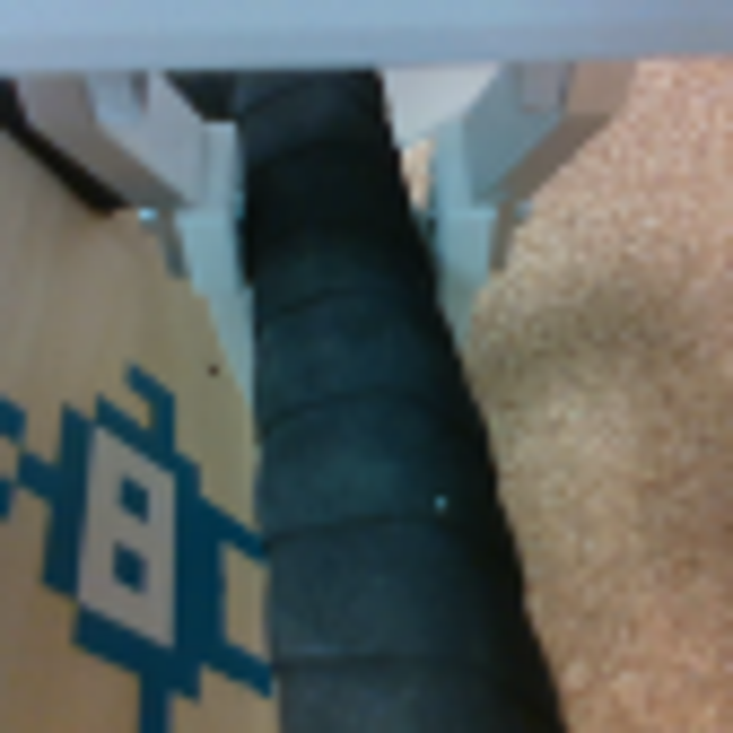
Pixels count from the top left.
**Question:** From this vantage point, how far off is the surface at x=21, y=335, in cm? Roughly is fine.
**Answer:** 16 cm.

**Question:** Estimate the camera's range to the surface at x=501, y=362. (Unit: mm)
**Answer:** 312 mm.

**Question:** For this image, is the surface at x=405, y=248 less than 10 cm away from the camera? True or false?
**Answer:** False.

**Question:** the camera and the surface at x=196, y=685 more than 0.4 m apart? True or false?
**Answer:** False.

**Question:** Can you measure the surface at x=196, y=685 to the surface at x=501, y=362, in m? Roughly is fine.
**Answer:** 0.18 m.

